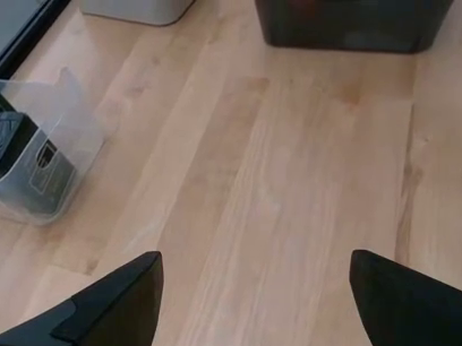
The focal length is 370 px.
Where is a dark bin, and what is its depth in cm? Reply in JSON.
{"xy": [385, 26], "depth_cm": 35.5}
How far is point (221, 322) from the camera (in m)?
0.274
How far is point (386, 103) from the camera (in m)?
0.346
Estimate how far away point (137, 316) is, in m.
0.087
